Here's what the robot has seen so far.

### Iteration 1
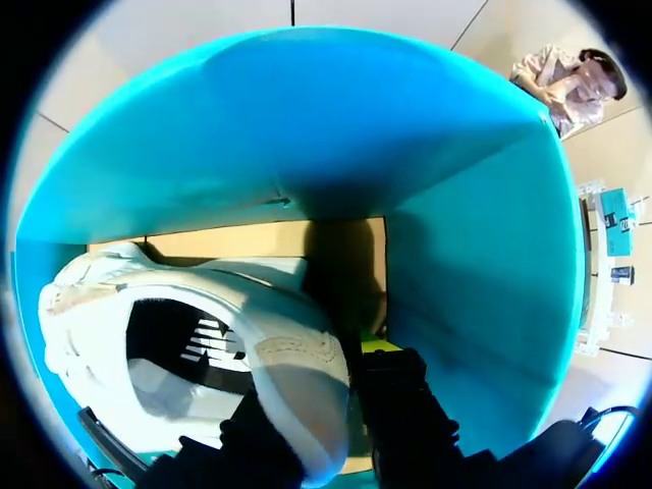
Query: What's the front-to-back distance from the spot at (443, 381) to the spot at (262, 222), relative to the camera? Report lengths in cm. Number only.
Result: 6.7

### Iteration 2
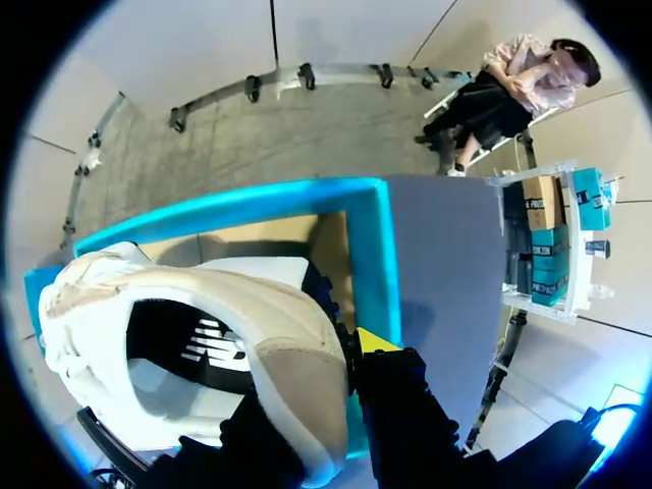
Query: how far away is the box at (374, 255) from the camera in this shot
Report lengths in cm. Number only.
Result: 18.1

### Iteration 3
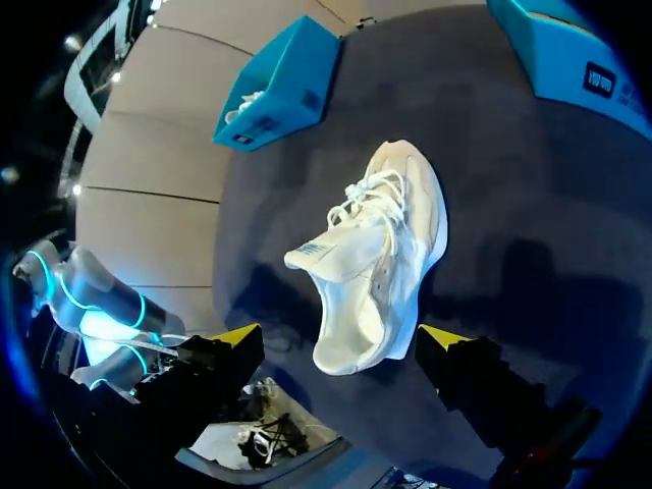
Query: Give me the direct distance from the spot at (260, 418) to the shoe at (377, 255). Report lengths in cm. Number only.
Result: 325.9
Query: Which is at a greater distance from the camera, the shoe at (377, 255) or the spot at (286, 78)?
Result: spot at (286, 78)
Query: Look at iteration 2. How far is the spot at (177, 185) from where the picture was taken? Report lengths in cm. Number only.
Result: 92.0
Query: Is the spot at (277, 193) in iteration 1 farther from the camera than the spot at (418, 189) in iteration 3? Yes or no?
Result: No.

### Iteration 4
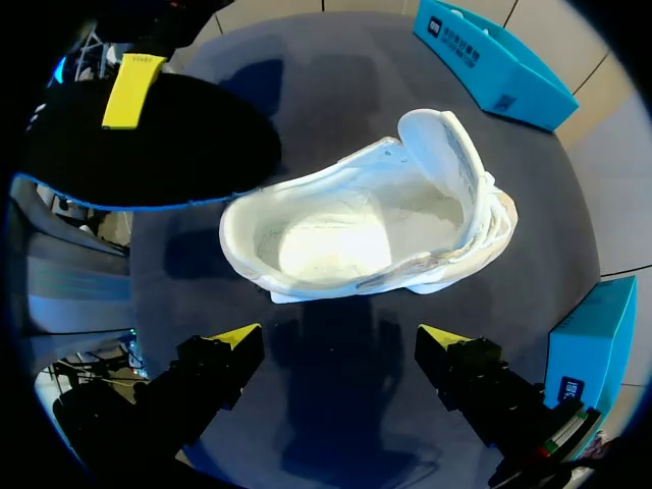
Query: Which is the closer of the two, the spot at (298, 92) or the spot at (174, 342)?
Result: spot at (174, 342)
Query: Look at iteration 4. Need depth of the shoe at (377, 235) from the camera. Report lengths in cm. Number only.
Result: 19.5
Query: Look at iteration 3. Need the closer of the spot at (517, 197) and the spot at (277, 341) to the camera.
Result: spot at (517, 197)
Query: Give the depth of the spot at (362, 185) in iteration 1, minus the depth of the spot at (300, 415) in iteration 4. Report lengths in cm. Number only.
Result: -10.6
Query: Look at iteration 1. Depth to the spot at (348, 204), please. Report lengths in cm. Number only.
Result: 11.3
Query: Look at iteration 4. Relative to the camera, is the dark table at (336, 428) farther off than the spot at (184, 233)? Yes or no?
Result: No.
